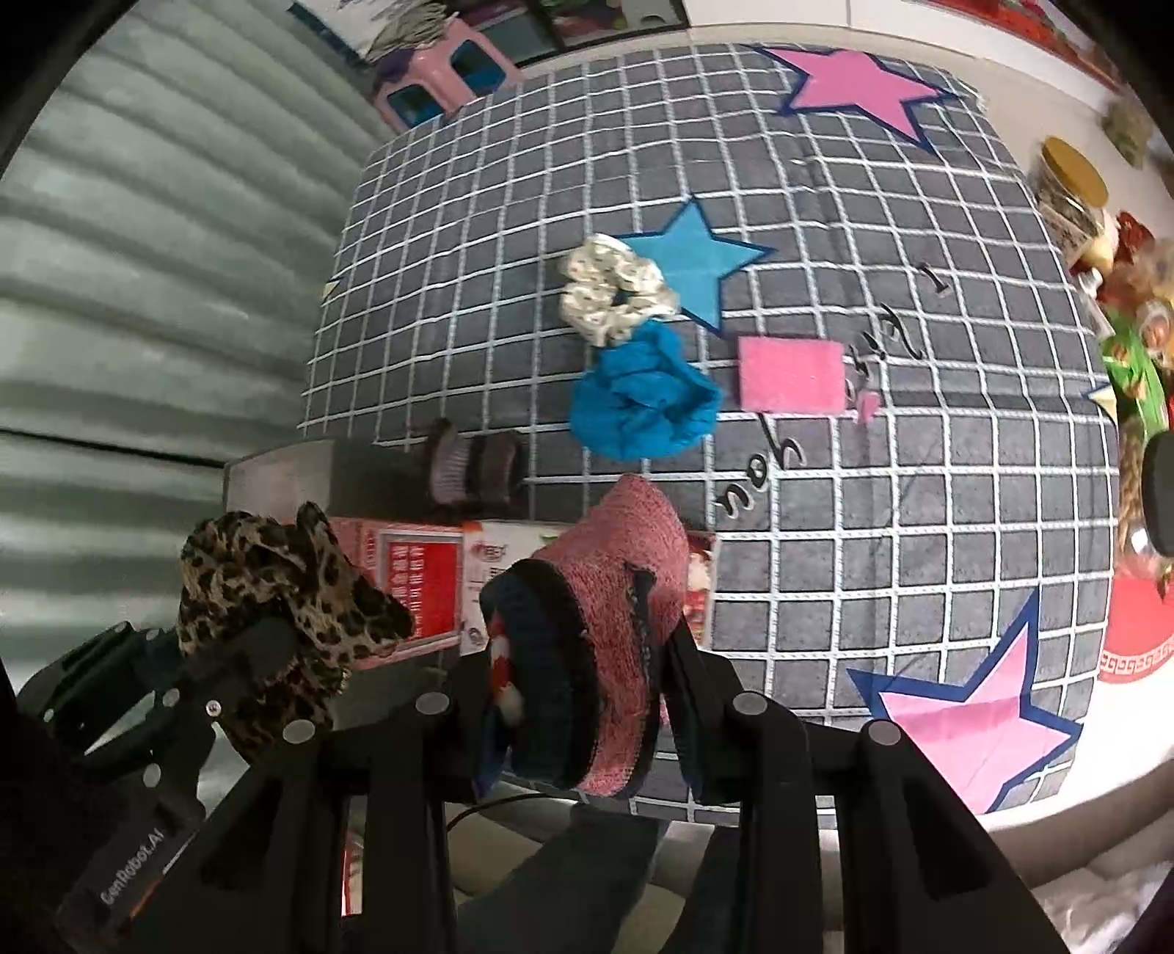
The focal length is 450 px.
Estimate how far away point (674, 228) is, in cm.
31.6
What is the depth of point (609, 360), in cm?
28.2
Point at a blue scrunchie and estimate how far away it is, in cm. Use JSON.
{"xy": [642, 402], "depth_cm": 26.7}
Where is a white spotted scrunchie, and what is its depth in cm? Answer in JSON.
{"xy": [617, 289], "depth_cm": 30.3}
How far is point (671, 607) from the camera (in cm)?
9.7
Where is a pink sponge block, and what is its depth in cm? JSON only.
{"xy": [789, 376], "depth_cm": 25.7}
